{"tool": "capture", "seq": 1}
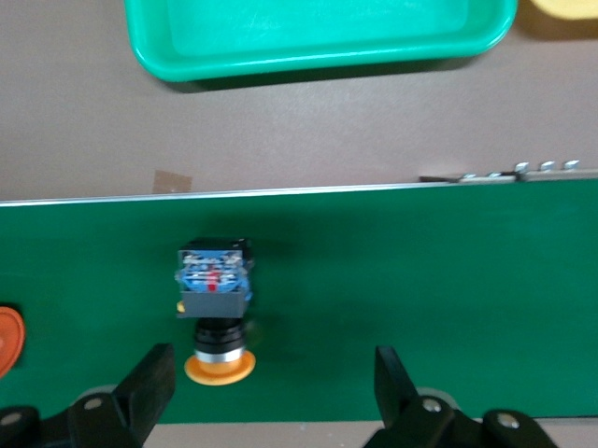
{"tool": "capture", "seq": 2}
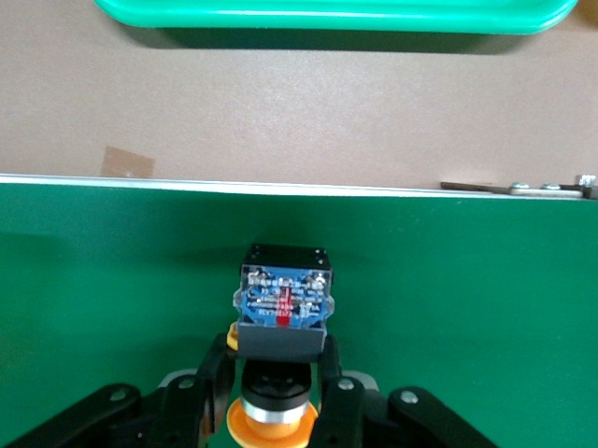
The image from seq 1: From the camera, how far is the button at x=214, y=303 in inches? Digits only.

7.3

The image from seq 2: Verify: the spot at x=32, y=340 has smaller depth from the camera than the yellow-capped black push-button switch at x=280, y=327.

No

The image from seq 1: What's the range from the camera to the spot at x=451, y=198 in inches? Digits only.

8.1

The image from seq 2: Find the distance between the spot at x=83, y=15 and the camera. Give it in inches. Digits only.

7.8

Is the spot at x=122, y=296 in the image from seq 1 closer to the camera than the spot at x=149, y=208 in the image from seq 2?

No

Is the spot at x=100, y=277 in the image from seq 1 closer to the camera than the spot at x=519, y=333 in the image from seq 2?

No

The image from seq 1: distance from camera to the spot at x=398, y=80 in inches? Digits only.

10.3

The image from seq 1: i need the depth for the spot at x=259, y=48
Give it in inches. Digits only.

10.2

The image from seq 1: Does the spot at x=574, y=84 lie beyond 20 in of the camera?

No

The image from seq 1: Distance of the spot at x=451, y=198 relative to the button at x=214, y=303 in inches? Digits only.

5.6

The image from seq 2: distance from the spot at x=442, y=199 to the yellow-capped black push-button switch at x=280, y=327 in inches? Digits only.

3.3

